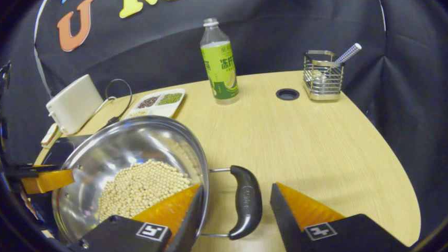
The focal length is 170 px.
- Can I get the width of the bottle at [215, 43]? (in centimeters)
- Approximately 5.9cm.
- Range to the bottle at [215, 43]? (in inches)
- Approximately 11.4in.
